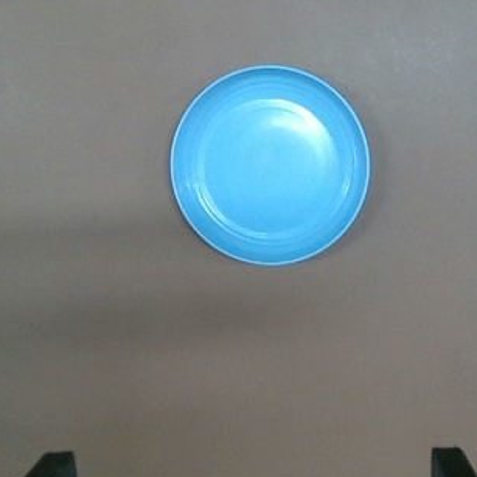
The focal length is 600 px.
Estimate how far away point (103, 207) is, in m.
0.630
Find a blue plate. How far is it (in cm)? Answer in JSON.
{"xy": [269, 149], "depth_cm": 60.9}
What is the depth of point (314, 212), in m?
0.619
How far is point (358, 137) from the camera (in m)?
0.592
